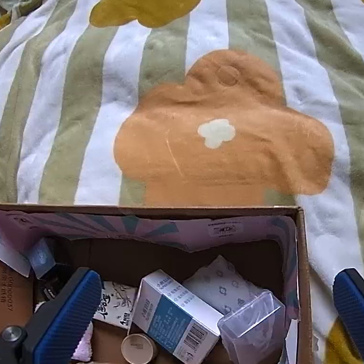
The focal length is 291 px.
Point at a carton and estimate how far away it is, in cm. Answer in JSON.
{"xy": [178, 318], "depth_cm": 23.6}
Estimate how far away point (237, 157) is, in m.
0.327
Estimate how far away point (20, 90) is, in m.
0.412
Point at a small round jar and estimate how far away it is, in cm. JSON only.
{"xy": [138, 349], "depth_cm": 25.3}
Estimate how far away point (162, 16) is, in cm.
46.0
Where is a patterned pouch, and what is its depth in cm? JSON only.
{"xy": [228, 287], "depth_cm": 25.1}
